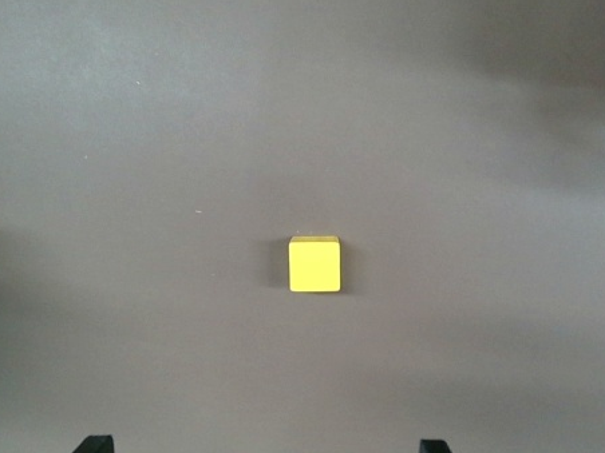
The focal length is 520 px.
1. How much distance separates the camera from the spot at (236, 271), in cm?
The spot at (236, 271) sits about 56.3 cm away.
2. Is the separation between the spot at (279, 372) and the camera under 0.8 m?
Yes
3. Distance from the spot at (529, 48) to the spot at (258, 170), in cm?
Close to 29.8 cm.
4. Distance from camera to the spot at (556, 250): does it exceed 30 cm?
Yes
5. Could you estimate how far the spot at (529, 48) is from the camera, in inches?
Looks like 20.7 in.
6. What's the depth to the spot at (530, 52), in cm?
52.6 cm or so.
